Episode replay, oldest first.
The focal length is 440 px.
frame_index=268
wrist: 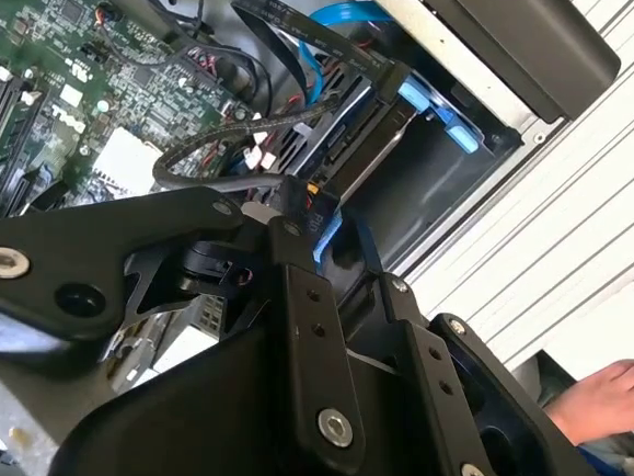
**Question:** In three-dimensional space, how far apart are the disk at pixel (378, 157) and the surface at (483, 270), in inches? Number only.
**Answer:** 10.1

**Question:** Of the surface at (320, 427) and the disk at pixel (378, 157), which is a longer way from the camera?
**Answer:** disk at pixel (378, 157)

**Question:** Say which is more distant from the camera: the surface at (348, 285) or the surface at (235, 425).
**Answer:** surface at (348, 285)

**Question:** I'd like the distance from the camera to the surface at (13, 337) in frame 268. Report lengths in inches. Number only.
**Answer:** 2.5

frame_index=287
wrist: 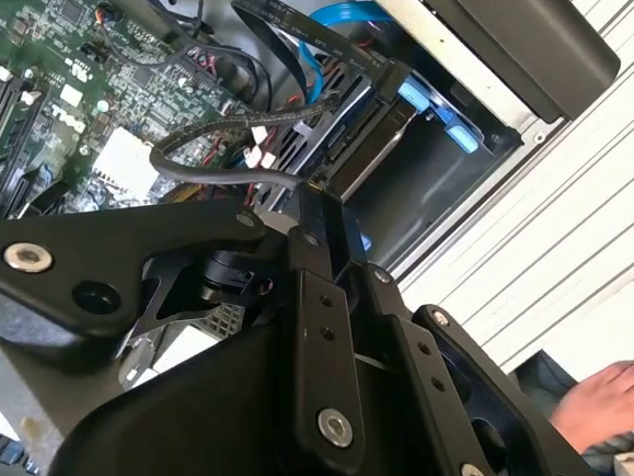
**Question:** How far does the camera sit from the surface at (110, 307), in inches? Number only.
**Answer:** 2.8

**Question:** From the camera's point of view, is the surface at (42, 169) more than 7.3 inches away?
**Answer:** yes

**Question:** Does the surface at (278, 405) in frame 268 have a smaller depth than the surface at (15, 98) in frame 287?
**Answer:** yes

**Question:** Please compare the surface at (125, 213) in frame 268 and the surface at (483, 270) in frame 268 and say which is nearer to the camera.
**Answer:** surface at (125, 213) in frame 268

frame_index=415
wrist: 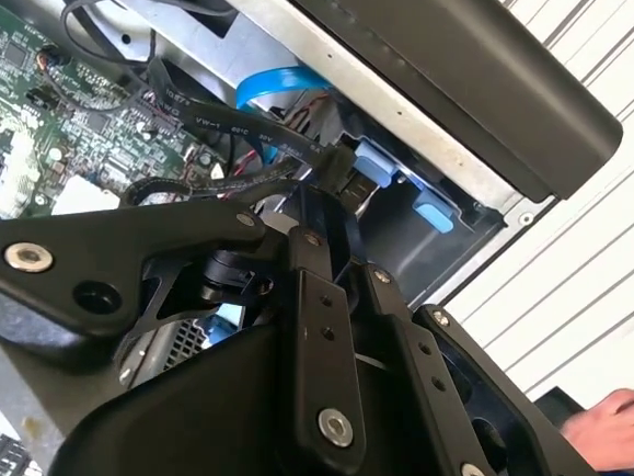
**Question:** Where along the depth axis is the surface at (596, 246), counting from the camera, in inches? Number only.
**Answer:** 14.0

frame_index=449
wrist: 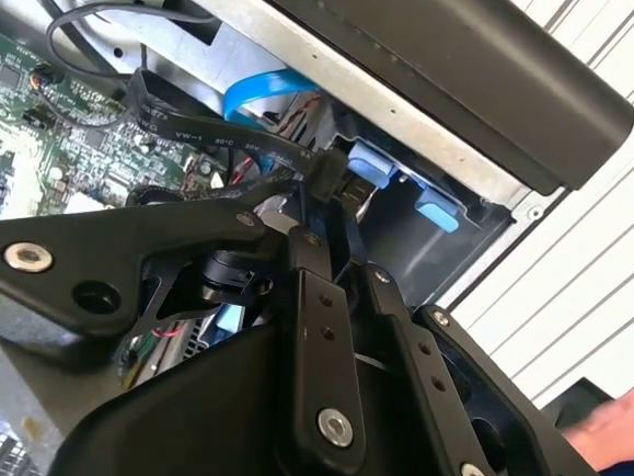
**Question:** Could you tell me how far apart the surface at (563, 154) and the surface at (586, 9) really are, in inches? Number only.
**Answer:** 7.7

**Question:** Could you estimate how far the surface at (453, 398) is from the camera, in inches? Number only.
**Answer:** 3.3

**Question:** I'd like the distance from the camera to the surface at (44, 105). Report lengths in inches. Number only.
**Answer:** 10.9

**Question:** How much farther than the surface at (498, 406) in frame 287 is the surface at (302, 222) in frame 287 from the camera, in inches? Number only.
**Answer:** 1.4

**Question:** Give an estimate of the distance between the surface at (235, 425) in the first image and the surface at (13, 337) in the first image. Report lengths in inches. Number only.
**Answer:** 1.4

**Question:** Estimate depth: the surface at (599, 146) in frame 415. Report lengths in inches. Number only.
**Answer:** 5.7

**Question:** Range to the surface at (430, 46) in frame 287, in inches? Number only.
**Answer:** 6.7

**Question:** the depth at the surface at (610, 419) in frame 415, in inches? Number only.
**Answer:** 23.5

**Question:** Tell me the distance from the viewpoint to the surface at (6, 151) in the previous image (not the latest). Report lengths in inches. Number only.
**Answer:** 11.6

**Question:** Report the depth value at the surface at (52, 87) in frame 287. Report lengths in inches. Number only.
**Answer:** 12.4

